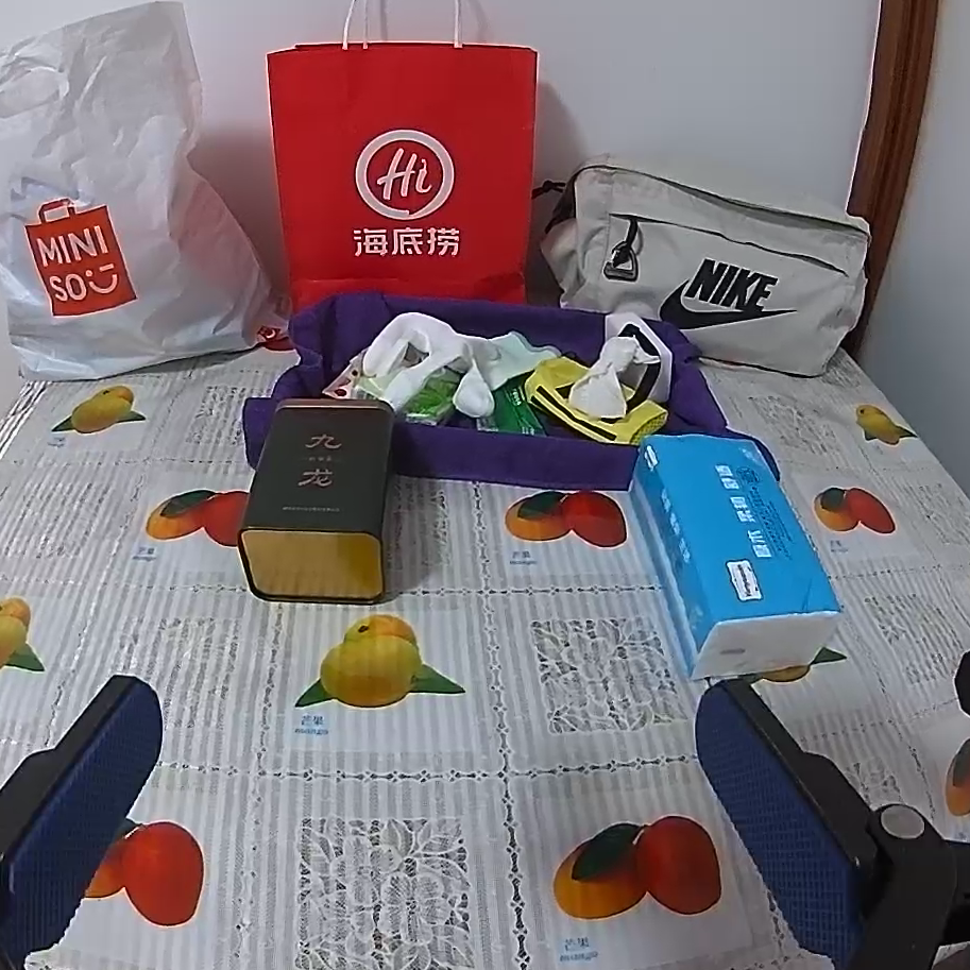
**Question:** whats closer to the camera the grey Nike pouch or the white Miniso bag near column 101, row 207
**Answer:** the white Miniso bag

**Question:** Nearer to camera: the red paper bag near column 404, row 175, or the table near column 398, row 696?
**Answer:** the table

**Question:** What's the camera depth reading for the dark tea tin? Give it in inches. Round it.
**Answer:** 14in

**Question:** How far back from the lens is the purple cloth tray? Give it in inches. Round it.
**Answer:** 18in

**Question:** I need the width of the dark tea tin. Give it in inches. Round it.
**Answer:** 3in

